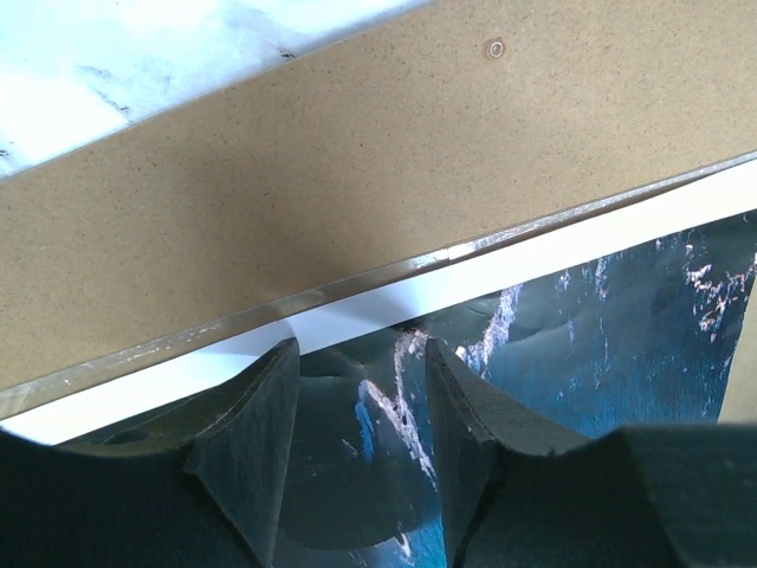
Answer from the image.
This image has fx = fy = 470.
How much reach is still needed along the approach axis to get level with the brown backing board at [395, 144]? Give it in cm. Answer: 2.4 cm.
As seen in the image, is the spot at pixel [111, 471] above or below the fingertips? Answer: The spot at pixel [111, 471] appears below the fingertips in the image.
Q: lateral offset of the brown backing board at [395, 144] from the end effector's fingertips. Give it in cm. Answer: Should be 1.0 cm right.
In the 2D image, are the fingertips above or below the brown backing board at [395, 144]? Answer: In the 2D image, the fingertips are below the brown backing board at [395, 144].
